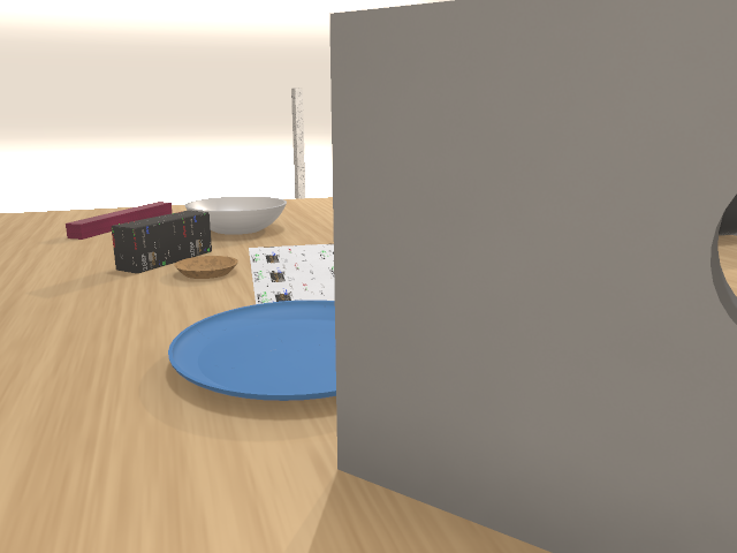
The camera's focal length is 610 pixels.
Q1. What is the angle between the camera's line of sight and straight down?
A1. 74 degrees

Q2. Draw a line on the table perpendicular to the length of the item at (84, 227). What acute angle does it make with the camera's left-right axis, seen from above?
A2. 17 degrees

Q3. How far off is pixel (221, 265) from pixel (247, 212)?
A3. 12.4 cm

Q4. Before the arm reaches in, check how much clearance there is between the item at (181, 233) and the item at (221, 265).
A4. 2.4 cm

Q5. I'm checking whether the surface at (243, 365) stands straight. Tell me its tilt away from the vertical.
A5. 90 degrees

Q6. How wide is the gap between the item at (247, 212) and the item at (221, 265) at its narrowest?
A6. 10.9 cm

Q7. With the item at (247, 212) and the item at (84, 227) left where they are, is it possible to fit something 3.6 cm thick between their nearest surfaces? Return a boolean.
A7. True

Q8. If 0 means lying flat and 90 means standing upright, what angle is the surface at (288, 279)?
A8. 0 degrees

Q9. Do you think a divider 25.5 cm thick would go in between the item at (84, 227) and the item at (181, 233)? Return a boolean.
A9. False

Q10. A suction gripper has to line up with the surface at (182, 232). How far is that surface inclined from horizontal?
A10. 90 degrees

